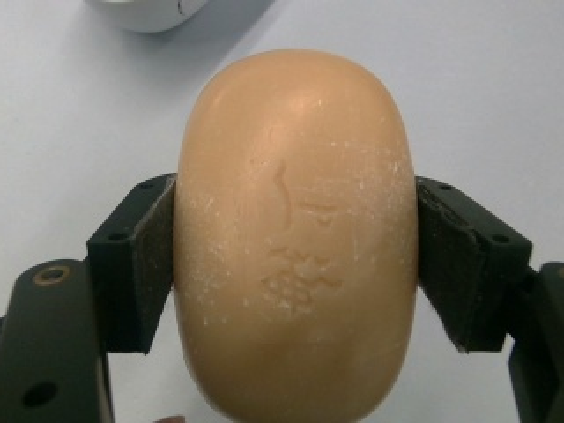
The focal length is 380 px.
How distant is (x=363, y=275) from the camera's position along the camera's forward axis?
78 mm

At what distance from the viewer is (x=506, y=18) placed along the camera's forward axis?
0.225 meters

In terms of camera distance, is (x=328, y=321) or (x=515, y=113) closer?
(x=328, y=321)

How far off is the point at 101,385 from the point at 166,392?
6.31 inches

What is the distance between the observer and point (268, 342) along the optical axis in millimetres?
76

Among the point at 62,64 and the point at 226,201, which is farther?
the point at 62,64

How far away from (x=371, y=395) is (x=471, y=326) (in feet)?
0.084

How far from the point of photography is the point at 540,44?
0.731 feet

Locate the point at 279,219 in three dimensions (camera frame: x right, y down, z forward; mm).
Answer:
(-1, 2, 76)

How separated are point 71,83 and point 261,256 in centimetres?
20.1

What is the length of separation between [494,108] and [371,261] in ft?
0.601

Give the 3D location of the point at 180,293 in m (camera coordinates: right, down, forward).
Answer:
(-0.023, 0.018, 0.085)

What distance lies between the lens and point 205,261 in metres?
0.079

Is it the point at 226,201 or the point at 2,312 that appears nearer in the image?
the point at 226,201

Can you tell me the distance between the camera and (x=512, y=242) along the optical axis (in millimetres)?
73

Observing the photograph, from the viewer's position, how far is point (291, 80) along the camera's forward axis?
3.24 inches

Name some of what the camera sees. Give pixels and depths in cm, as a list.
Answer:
- soap [296, 233]: 7.6 cm

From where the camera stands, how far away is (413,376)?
0.193m
